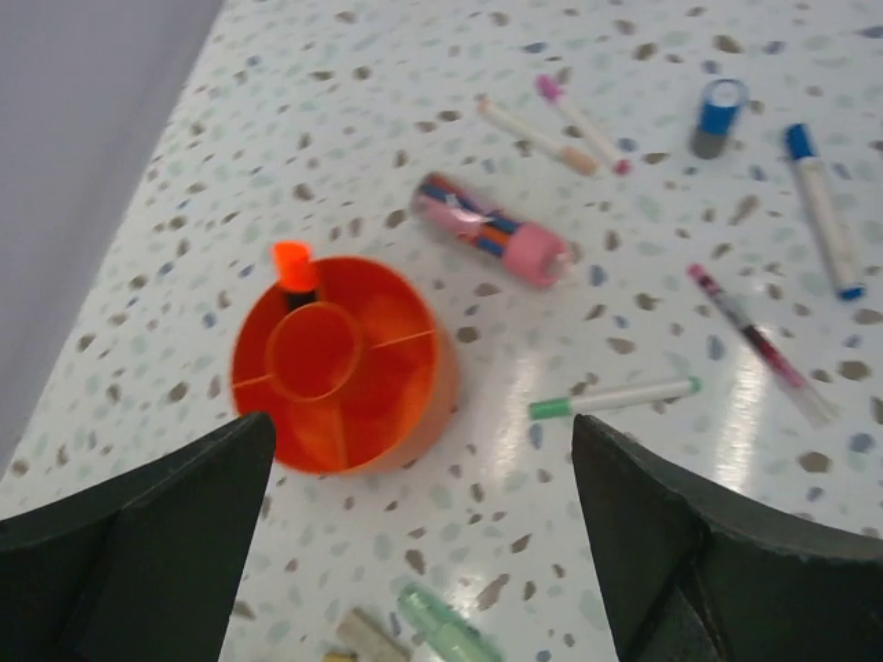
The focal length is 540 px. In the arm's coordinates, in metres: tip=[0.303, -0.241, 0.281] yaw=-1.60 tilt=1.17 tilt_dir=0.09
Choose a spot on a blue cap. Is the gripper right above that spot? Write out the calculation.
Blue cap: pixel (798, 141)
Where the gripper would land: (529, 477)
Gap right in the picture ≈ 0.219 m
Gap up in the picture ≈ 0.246 m
Picture right, in the arm's axes = (cos(yaw), sin(yaw)) = (cos(-1.60), sin(-1.60)) = (-0.029, -1.000)
Picture up, in the arm's axes = (-sin(yaw), cos(yaw)) = (1.000, -0.029)
Move = gap right × picture right + gap up × picture up = 0.219 × (-0.029, -1.000) + 0.246 × (1.000, -0.029) = (0.240, -0.226) m
Goal = tip + move = (0.303, -0.241) + (0.240, -0.226) = (0.543, -0.467) m
Distance to move = √(0.240² + (-0.226)²) = 0.330 m
Lined up (within 0.02 m)? 0.330 ≥ 0.02, so no
